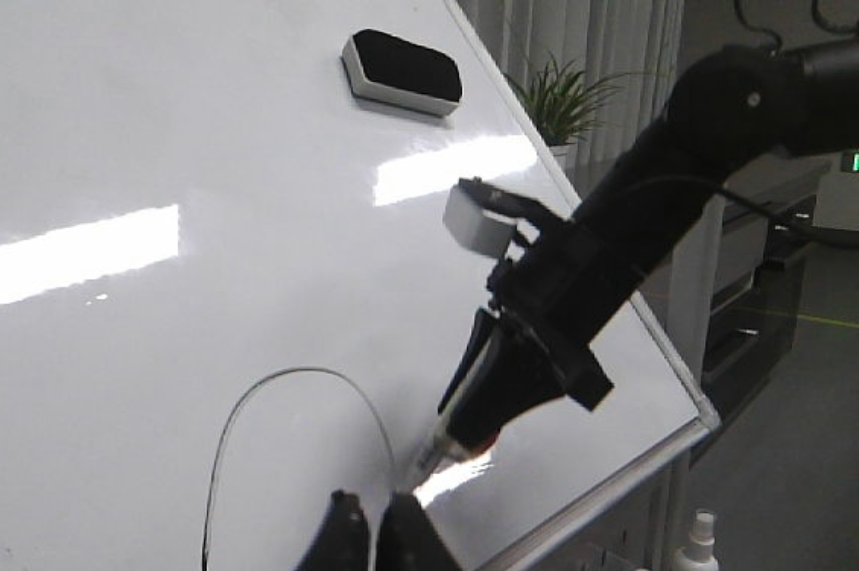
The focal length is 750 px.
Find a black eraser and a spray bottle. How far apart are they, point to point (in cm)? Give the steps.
Black eraser: pixel (403, 69), depth: about 65.6 cm
Spray bottle: pixel (692, 570), depth: about 68.1 cm
Gap in the image plane: about 51.5 cm
Depth gap = 68.1 - 65.6 = 2.5 cm
Straight-line distance = sqrt(gap in the image plane^2 + depth gap^2) = sqrt(51.5^2 + 2.5^2) = 51.6 cm
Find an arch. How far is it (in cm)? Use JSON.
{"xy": [301, 369], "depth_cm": 48.6}
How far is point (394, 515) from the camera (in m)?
0.102
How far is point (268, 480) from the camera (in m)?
0.438
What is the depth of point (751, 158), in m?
0.388
